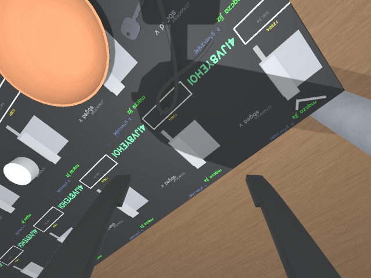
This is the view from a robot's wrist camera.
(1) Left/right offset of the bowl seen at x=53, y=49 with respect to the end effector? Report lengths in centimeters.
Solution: left 18.7
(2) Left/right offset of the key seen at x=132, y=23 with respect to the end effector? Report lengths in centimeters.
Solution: left 7.3
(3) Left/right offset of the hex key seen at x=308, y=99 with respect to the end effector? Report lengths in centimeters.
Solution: right 17.9
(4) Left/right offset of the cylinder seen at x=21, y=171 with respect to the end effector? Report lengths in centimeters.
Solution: left 29.2
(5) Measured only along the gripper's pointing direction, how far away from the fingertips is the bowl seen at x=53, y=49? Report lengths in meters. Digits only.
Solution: 0.206
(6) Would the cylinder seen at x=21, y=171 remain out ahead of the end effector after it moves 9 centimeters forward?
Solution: yes
